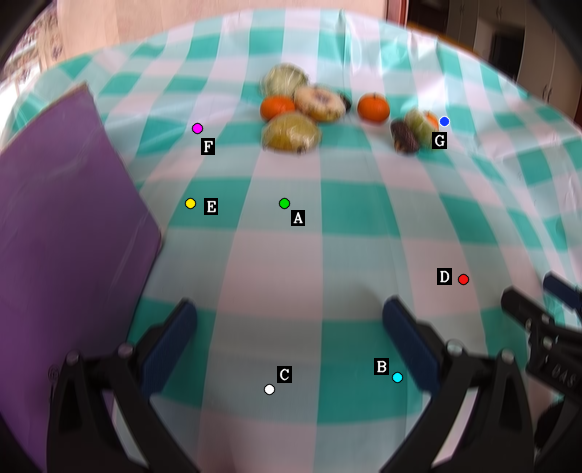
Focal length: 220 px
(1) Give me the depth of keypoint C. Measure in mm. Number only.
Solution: 90
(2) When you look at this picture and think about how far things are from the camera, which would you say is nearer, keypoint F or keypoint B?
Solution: keypoint B
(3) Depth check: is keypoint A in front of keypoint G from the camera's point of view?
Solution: yep
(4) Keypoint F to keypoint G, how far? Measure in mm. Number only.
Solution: 374
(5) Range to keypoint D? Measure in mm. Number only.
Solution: 121
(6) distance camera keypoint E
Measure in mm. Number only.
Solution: 164
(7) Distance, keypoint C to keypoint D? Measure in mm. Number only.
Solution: 142
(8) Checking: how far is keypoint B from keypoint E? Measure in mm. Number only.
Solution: 182
